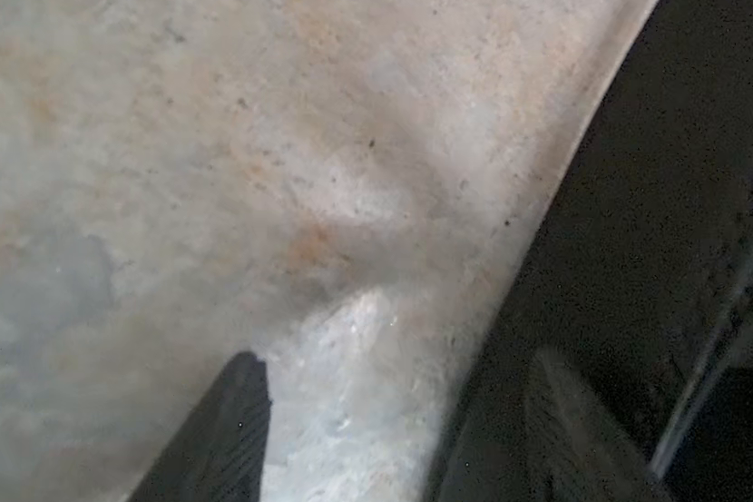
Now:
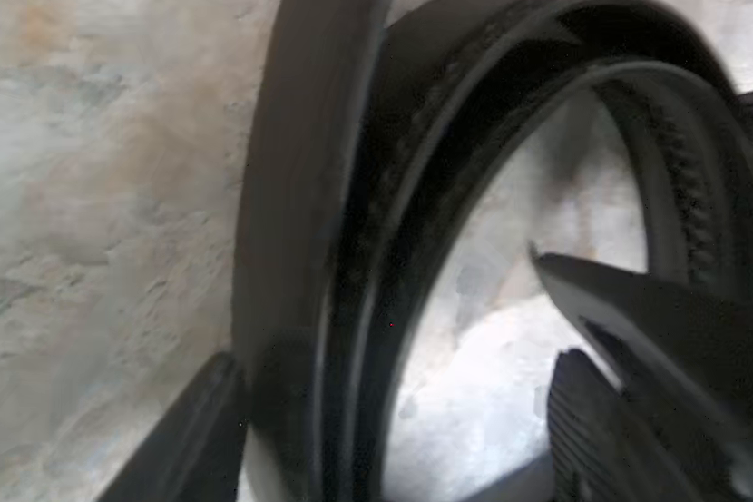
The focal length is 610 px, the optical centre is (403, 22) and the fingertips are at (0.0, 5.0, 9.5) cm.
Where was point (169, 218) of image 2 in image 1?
[347, 433]
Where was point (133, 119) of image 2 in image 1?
[352, 336]
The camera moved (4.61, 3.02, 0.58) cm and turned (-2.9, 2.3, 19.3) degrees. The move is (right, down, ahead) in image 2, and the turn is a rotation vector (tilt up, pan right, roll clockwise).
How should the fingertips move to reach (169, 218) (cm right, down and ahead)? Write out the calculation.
Same point in image 1: (347, 433)
Lens distortion: small
Without the rotation = (347, 433) rotated by (2.9, -2.3, -19.3) degrees = (455, 390)
Shift in x = 455 - 169 = 286 px
Pixels from centre = 455 - 403 = 52 px
Depth = (focal length * move right - pixels from centre * move ahead) / shift = (610 * 4.61 - 52 * 0.58) / 286 = (2812.1 - 30.16) / 286 = 2781.94 / 286 = 9.7 cm
Right of the camera: about -3.7 cm
Down from the camera: about 2.9 cm
From the fingertips = (right, down, depth) - fingertips = (-3.7, 2.9, 9.7) - (0.0, 5.0, 9.5) = (-3.7, -2.1, 0.2) cm
Between the fingers? no
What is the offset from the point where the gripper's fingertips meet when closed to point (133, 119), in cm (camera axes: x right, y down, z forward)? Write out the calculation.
Same point in image 1: (352, 336)
Lens distortion: small
Without the rotation = (352, 336) rotated by (2.9, -2.3, -19.3) degrees = (429, 302)
Shift in x = 429 - 133 = 296 px
Pixels from centre = 429 - 403 = 26 px
Depth = (focal length * move right - pixels from centre * move ahead) / shift = (610 * 4.61 - 26 * 0.58) / 296 = (2812.1 - 15.08) / 296 = 2797.02 / 296 = 9.4 cm
Right of the camera = (x - centre x) * depth / focal length = (133 - 403) * 9.4 / 610 = -4.2 cm
Down from the camera = (y - centre y) * depth / focal length = (119 - 22) * 9.4 / 610 = 1.5 cm
From the fingertips = (right, down, depth) - fingertips = (-4.2, 1.5, 9.4) - (0.0, 5.0, 9.5) = (-4.2, -3.5, -0.1) cm
Between the fingers? no
